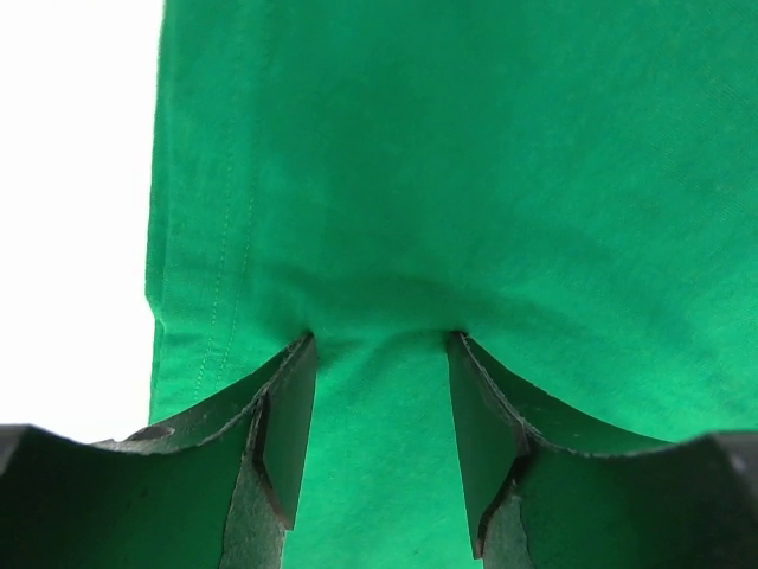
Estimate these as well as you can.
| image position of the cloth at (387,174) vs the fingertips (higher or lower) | Higher. |
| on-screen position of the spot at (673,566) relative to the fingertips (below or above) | Below. |
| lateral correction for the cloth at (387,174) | 0.2 centimeters right. |
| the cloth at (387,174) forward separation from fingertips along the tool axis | 1.7 centimeters. |
